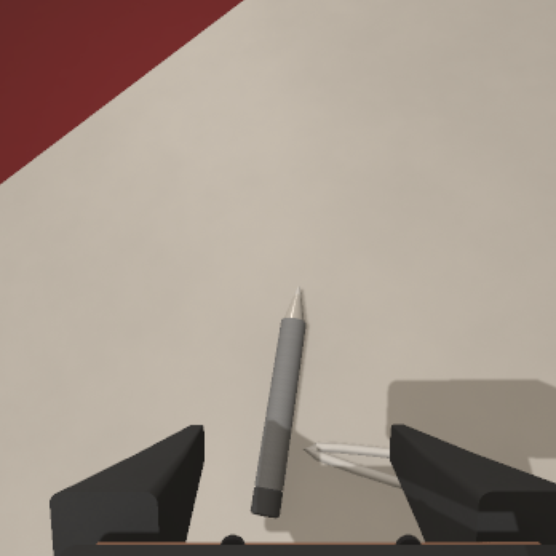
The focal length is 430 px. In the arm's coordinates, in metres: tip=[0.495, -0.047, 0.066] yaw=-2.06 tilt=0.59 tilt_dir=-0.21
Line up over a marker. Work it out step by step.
Marker: at (280, 413)
Spot straight below the gripper: (316, 462)
Error right in the image ≈ -0.018 m
Error up in the image ≈ 0.025 m
Image right, in the arm's axes = (cos(yaw), sin(yaw)) = (cos(-2.06), sin(-2.06)) = (-0.470, -0.883)
Image up, in the arm's axes = (-sin(yaw), cos(yaw)) = (0.883, -0.470)
Move = error right × image right + error up × image up = -0.018 × (-0.470, -0.883) + 0.025 × (0.883, -0.470) = (0.031, 0.004) m
Target = tip + move = (0.495, -0.047) + (0.031, 0.004) = (0.526, -0.043) m
Length of the move = √(0.031² + 0.004²) = 0.031 m
Lined up before moving (within 0.02 m)? 0.031 ≥ 0.02, so no
